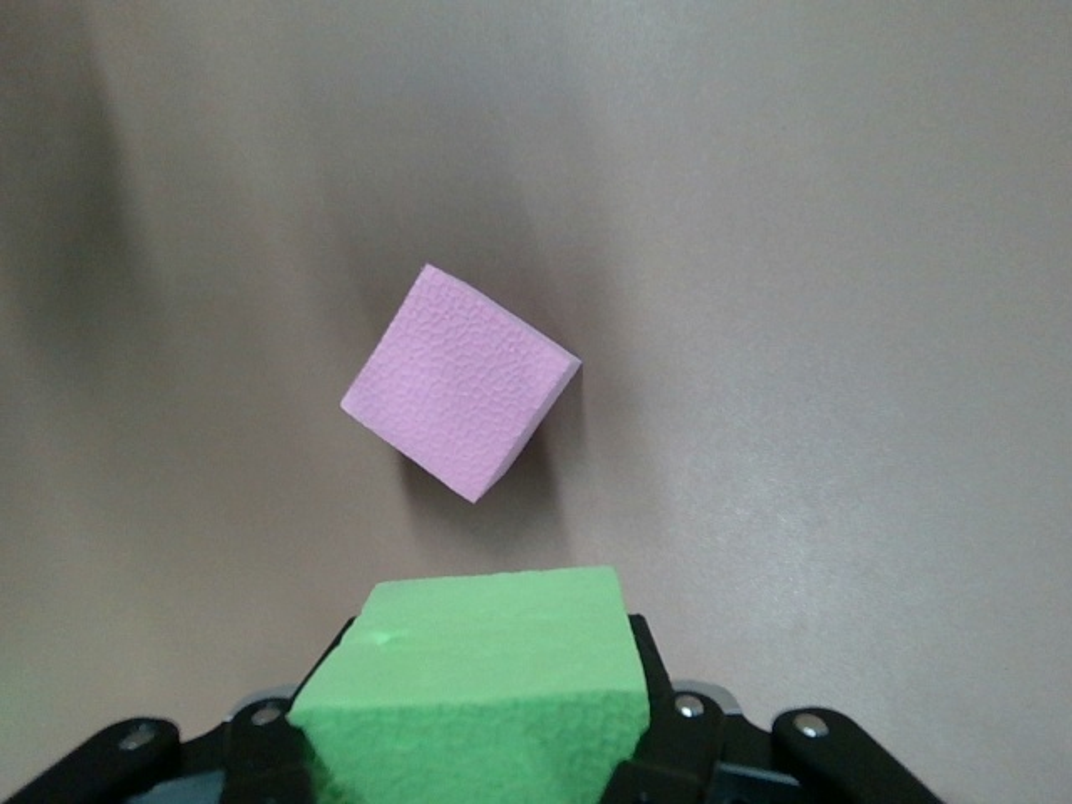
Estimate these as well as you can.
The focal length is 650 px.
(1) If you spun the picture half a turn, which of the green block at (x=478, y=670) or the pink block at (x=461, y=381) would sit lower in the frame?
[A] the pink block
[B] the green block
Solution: A
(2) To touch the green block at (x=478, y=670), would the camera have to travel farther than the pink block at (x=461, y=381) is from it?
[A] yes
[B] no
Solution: B
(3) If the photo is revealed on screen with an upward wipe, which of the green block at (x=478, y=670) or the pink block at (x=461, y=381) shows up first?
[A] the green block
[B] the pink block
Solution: A
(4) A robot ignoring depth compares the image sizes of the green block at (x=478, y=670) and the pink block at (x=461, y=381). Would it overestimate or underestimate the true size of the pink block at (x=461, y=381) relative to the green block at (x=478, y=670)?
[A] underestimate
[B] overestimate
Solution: A
